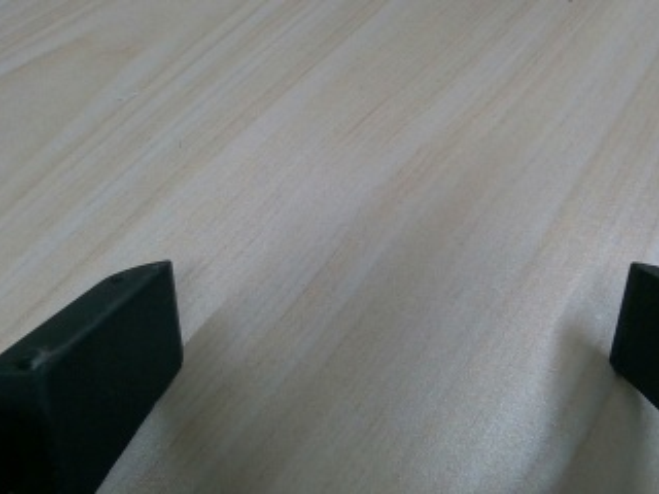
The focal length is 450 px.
What is the distance between the camera and point [645, 295]?
Answer:
The depth is 76 millimetres.
distance from camera to point [336, 338]?
Answer:
Somewhere near 101 millimetres.
Estimate the distance from the camera to point [118, 103].
Answer:
136 millimetres.
Depth reading at point [272, 348]?
Answer:
Depth: 101 millimetres.
Estimate the depth separation of point [155, 140] relative to point [194, 385].
Answer:
Around 31 millimetres, I think.
how far is point [272, 348] from point [118, 103] in real life
Answer:
About 89 millimetres apart.
please estimate depth for point [373, 38]
Answer:
About 145 millimetres.
Now find how far point [155, 140] is from point [373, 38].
Answer:
The distance is about 76 millimetres.
